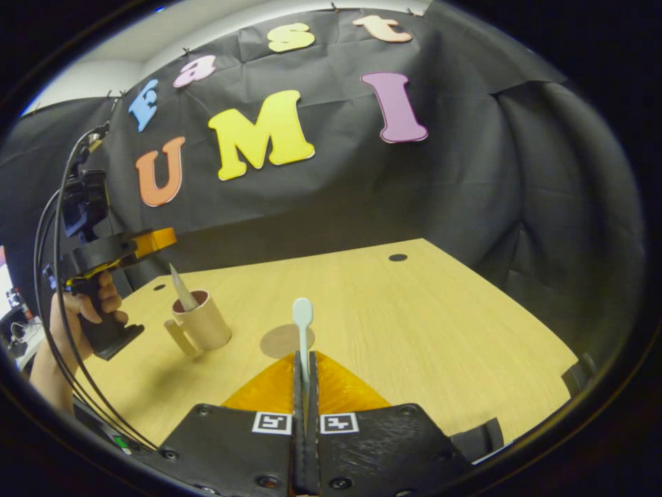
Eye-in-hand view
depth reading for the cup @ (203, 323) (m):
0.282
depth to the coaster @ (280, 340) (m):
0.323
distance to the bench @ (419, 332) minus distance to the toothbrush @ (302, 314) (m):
0.151
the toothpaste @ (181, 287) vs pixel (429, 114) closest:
toothpaste @ (181, 287)
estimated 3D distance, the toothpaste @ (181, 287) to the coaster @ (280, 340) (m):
0.180
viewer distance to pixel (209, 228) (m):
0.703
